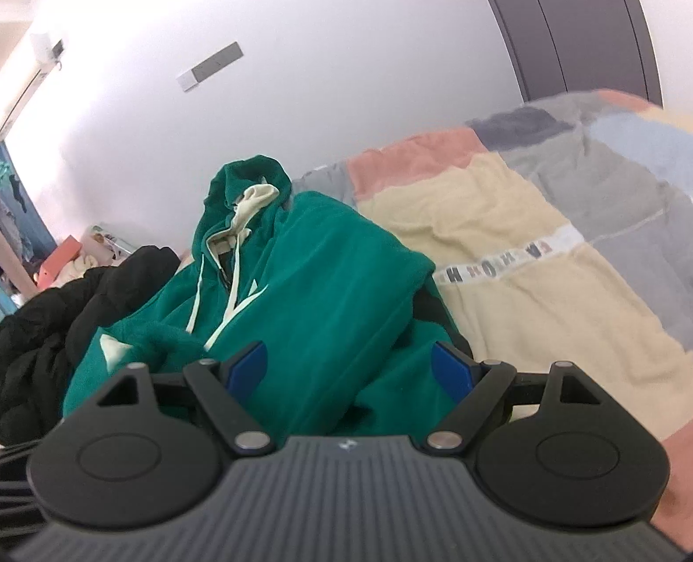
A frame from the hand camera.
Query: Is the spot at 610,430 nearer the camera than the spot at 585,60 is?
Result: Yep.
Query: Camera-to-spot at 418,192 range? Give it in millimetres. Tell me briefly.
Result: 434 millimetres, roughly.
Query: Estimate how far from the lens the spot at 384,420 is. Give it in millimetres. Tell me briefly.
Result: Its depth is about 160 millimetres.
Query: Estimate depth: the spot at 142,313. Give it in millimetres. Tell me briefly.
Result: 458 millimetres.
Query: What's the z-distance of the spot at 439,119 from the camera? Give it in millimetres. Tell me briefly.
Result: Its depth is about 1461 millimetres.
